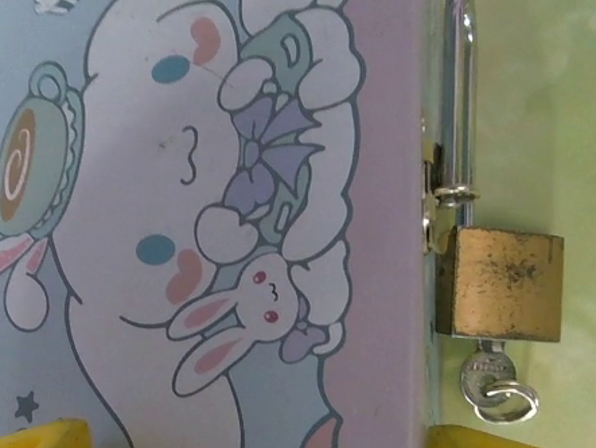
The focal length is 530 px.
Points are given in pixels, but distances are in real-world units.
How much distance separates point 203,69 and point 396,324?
2.20 inches

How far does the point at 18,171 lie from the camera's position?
10.4cm

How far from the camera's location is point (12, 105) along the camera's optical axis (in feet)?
0.358

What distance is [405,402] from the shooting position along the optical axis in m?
0.072

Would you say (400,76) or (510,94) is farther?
(510,94)

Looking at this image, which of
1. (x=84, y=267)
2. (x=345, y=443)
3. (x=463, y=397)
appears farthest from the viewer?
(x=463, y=397)

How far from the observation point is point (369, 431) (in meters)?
0.073

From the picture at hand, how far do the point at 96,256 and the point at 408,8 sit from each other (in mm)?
67

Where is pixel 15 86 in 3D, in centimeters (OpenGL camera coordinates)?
(-6.1, 3.0, -11.0)

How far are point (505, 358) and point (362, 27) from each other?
8.6 centimetres

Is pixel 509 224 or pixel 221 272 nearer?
pixel 221 272

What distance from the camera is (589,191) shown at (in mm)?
140

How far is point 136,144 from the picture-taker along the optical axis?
0.096m

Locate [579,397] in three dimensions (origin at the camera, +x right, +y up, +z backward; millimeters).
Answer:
(68, -42, -131)

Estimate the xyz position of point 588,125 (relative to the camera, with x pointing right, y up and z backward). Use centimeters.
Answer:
(7.4, 2.5, -14.3)

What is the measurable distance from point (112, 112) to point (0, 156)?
29 millimetres

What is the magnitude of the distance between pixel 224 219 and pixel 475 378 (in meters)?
0.079

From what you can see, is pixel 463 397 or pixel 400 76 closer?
pixel 400 76

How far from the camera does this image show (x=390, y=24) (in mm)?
87

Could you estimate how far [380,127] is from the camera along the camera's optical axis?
0.083m

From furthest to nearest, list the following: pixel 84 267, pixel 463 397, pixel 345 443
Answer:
pixel 463 397 > pixel 84 267 > pixel 345 443

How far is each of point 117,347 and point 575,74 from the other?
0.134 meters

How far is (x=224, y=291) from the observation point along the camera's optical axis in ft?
0.276
